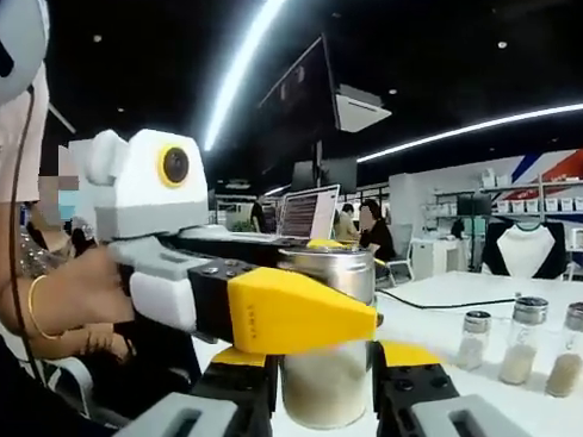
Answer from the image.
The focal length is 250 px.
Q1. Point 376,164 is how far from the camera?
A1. 563.8 centimeters

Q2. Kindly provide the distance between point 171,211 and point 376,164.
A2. 600.8 centimeters

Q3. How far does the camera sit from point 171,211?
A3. 14.3 centimeters

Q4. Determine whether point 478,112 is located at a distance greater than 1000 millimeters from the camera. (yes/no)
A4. yes

